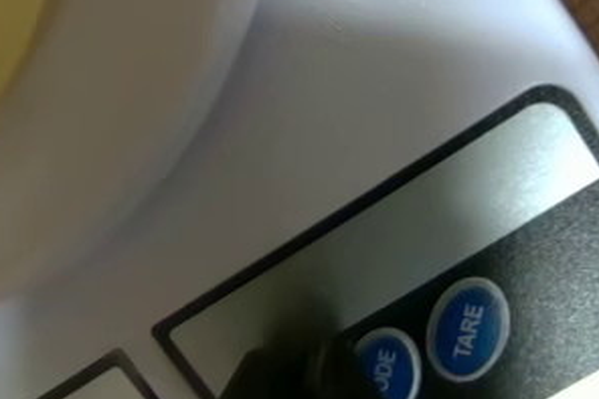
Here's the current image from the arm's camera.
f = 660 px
Prompt: Which horizontal direction must the tare button located at (468, 327) itself travel to be centred in the picture? Format: JSON
Response: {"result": "left"}

Prompt: Which way does the scale located at (419, 193) have to go in the picture to reach the tare button located at (468, 327)? Up or down? Format: JSON
Response: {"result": "down"}

Prompt: Based on the photo, is the tare button located at (468, 327) narrow enough to grip with fingers that open to 3 centimeters? Format: JSON
Response: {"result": true}

